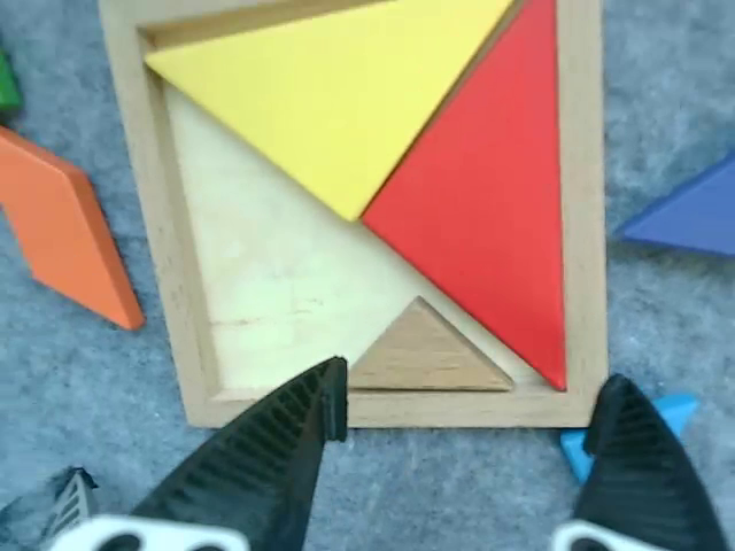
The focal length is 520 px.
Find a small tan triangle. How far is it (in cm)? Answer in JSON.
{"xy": [427, 350], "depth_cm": 13.6}
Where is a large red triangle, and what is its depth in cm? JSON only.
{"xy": [494, 195], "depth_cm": 12.3}
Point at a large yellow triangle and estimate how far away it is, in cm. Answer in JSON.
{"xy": [339, 93], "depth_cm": 12.4}
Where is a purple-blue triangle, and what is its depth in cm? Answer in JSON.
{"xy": [689, 211], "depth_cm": 11.6}
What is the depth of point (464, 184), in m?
0.124
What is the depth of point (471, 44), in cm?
11.6
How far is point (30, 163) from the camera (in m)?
0.147
